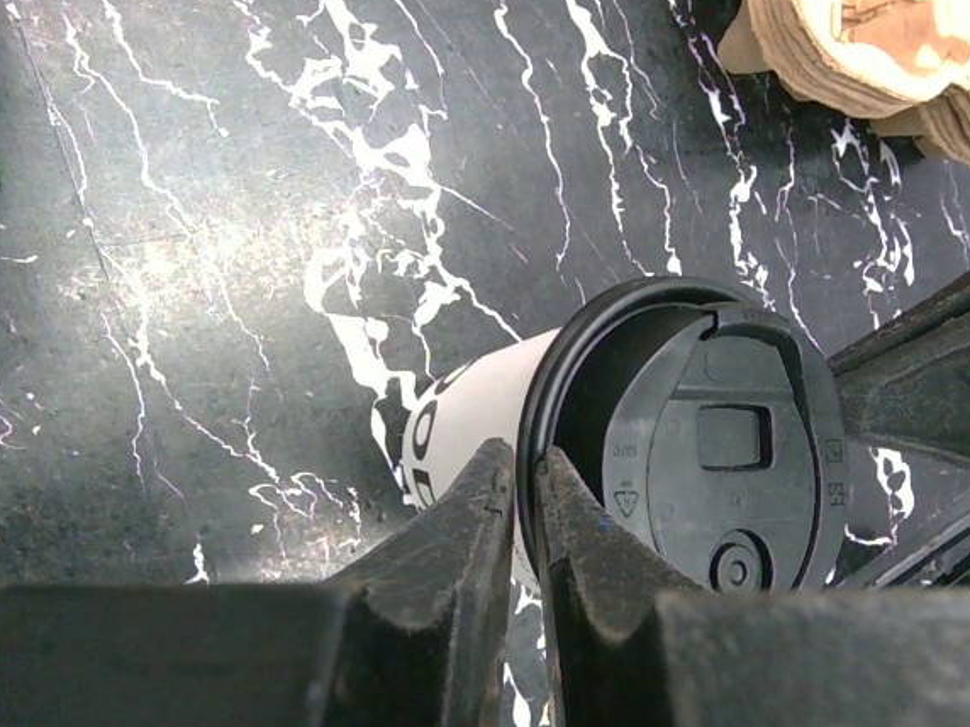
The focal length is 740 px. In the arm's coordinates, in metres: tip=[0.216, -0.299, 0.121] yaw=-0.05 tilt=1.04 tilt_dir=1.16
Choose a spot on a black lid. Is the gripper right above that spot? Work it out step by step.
Black lid: at (682, 402)
Going straight down, the gripper lands at: (356, 444)
Error right in the picture ≈ 0.027 m
Error up in the picture ≈ 0.012 m
Picture right, in the arm's axes = (cos(yaw), sin(yaw)) = (cos(-0.05), sin(-0.05)) = (0.999, -0.050)
Picture up, in the arm's axes = (-sin(yaw), cos(yaw)) = (0.050, 0.999)
Move = error right × picture right + error up × picture up = 0.027 × (0.999, -0.050) + 0.012 × (0.050, 0.999) = (0.028, 0.011) m
New position = tip + move = (0.216, -0.299) + (0.028, 0.011) = (0.244, -0.288) m
Length of the move = √(0.028² + 0.011²) = 0.030 m
Lined up (within 0.02 m)? 0.030 ≥ 0.02, so no
